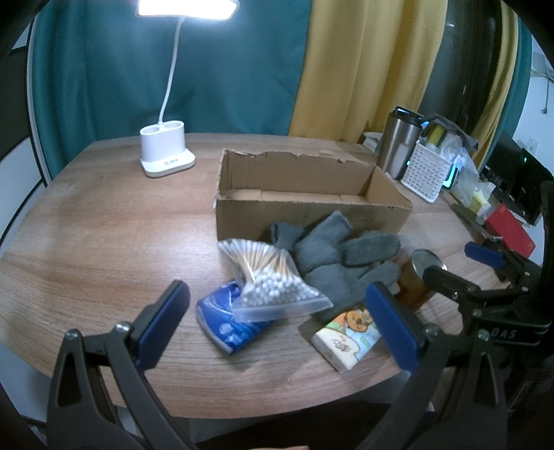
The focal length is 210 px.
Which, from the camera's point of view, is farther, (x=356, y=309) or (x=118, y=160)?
(x=118, y=160)

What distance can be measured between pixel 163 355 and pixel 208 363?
0.041 meters

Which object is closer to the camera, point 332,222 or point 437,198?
point 332,222

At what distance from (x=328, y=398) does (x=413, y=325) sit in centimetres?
12.9

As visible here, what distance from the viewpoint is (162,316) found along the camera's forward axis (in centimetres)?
7.6

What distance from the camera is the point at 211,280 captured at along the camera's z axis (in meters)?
0.209

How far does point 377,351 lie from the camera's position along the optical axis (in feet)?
0.553

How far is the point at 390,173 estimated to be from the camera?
18.08 inches

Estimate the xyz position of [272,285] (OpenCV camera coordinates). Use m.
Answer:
(-0.004, 0.049, 0.165)

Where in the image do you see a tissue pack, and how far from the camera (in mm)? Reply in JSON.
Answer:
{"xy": [346, 339], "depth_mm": 156}

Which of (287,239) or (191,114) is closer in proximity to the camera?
(287,239)

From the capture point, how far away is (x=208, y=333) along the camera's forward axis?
0.155 meters

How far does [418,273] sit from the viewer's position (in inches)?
7.00

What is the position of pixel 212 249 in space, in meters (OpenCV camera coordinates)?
(-0.075, 0.029, 0.239)

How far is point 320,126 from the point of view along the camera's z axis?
22.07 inches

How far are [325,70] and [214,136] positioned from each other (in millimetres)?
342

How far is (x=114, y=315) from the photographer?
15.1 centimetres

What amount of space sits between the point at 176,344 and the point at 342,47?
64.5 cm

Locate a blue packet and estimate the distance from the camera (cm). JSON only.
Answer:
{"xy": [225, 325], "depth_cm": 15.7}
